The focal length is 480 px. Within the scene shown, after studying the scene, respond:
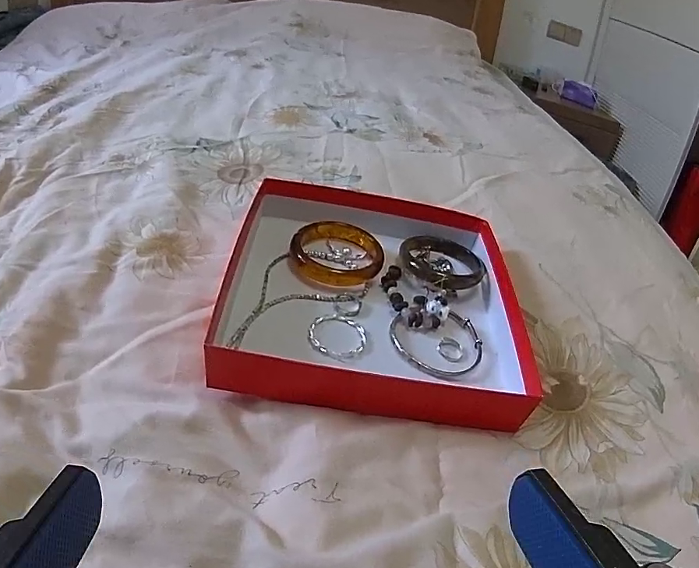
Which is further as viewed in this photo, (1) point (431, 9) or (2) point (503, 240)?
(1) point (431, 9)

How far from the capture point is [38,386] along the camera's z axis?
10.32 inches

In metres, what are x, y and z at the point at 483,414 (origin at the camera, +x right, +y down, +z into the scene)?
(0.083, 0.078, 0.278)

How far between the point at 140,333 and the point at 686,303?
510 mm

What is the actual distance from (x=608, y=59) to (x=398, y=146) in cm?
175.0

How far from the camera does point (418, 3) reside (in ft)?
5.49

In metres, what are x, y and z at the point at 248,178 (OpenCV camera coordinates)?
(-0.105, -0.114, 0.495)

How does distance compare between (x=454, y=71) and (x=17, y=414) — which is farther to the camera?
(x=454, y=71)

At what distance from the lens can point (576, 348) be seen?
13.80 inches

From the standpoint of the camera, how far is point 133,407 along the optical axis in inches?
10.25

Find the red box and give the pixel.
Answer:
[376, 382]

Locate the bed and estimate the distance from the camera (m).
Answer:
(61, 191), 0.441 m

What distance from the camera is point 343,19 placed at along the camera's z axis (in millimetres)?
1341

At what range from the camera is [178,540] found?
0.20 meters

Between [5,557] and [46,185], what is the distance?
50.1 centimetres

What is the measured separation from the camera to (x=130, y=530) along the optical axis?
19.5cm

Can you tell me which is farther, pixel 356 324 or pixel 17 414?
pixel 356 324

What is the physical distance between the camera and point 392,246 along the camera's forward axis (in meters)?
0.43

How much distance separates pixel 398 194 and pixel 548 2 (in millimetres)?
1844
